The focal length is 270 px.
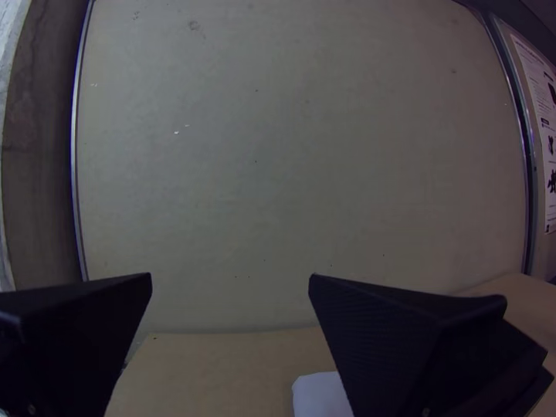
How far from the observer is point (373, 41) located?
598mm

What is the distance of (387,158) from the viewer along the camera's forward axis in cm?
60.9

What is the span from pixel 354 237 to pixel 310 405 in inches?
15.27

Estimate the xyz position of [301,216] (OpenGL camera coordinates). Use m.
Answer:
(0.052, -0.018, -0.588)

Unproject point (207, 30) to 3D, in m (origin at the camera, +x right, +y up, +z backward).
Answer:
(-0.156, 0.449, -0.544)

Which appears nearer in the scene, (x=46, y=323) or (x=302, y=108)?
(x=46, y=323)

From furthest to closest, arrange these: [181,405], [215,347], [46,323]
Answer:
[215,347]
[181,405]
[46,323]

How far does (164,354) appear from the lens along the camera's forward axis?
1.467 ft

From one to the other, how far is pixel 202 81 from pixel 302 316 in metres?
0.597

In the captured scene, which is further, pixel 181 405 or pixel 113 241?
pixel 113 241

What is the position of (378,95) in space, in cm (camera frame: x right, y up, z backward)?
(26.5, 28.2, -60.2)

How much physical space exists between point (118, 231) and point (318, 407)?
546mm

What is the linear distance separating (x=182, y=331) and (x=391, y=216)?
57.3cm

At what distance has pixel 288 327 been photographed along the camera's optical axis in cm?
59.6

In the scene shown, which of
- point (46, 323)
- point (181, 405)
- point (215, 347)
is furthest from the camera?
point (215, 347)

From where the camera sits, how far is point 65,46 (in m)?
0.444

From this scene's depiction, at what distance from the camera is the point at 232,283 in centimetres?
57.6

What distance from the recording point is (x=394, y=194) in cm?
61.4

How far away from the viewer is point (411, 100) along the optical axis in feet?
2.014

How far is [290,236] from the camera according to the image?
23.11 inches

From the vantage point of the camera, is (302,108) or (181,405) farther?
(302,108)

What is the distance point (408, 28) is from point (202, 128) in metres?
0.702

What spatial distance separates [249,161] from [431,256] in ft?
1.771
